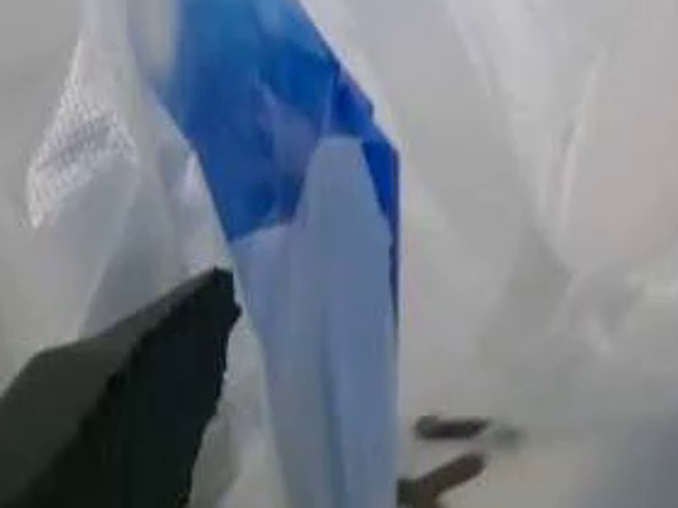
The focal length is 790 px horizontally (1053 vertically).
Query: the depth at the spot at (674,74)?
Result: It's about 44.1 centimeters away.
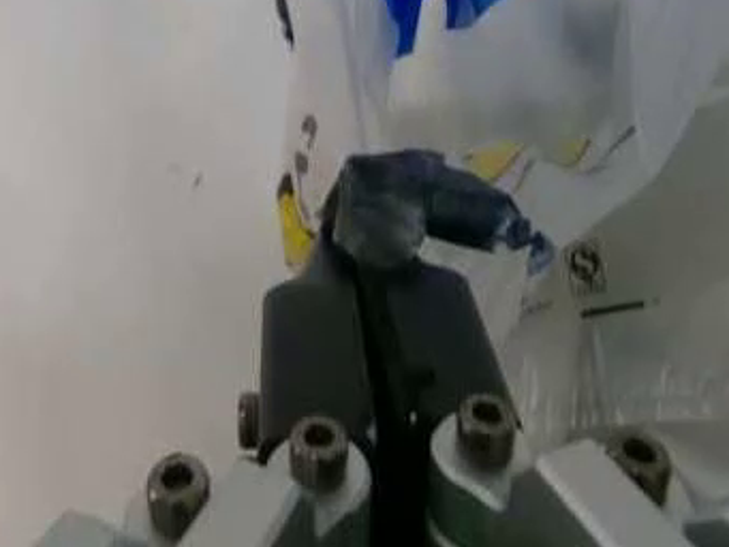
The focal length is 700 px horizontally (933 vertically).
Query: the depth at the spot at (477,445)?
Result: It's about 9.0 centimeters away.
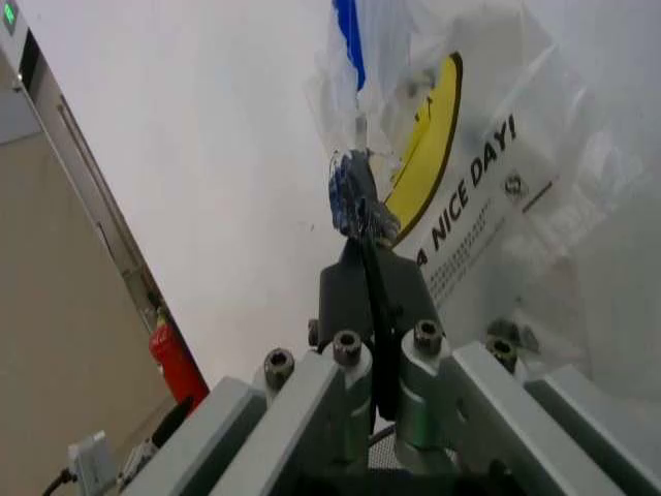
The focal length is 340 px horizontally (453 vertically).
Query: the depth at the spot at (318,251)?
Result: It's about 57.6 centimeters away.
